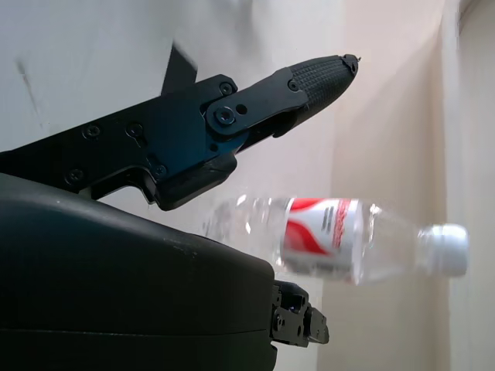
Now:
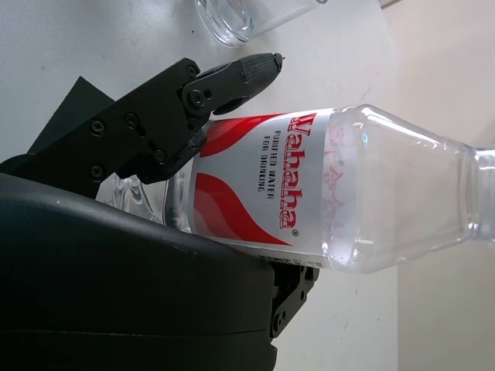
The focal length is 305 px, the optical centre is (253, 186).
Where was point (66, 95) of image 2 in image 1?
[166, 63]
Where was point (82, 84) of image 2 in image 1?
[173, 52]
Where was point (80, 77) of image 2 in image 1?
[172, 46]
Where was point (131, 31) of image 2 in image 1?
out of view
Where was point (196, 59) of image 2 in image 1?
[229, 16]
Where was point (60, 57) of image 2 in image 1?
[160, 29]
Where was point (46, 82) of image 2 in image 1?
[156, 53]
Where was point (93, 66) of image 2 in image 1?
[177, 33]
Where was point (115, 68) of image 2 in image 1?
[188, 33]
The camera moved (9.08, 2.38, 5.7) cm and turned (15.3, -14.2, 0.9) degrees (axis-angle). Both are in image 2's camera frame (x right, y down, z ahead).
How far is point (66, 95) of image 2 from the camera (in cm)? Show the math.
Same point in image 1: (166, 63)
Lens distortion: small
Corrected for the turn = (166, 63) rotated by (-15.3, 14.2, -0.9) degrees = (246, 154)
Disparity in x = 246 − 66 = 180 px
Pixels from centre = 246 − 253 = -7 px
Depth = (focal length × move right − pixels from centre × move ahead) ÷ disparity = (305 × 9.08 − (-7) × 5.7) ÷ 180 = (2769.4 − (-39.9)) ÷ 180 = 2809.3 ÷ 180 = 15.6 cm
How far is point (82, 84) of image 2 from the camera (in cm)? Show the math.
Same point in image 1: (173, 52)
Lens distortion: small
Corrected for the turn = (173, 52) rotated by (-15.3, 14.2, -0.9) degrees = (252, 144)
Disparity in x = 252 − 82 = 170 px
Pixels from centre = 252 − 253 = -1 px
Depth = (focal length × move right − pixels from centre × move ahead) ÷ disparity = (305 × 9.08 − (-1) × 5.7) ÷ 170 = (2769.4 − (-5.7)) ÷ 170 = 2775.1 ÷ 170 = 16.3 cm
